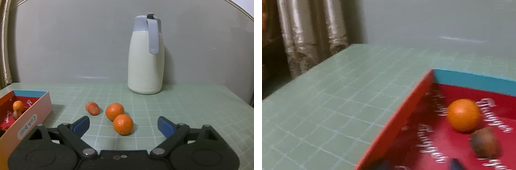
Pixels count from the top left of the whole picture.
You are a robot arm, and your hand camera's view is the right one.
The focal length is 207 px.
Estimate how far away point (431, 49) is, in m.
0.49
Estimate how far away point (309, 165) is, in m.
0.20
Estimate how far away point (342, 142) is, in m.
0.24
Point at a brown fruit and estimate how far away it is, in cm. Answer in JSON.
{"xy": [485, 142], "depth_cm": 19.2}
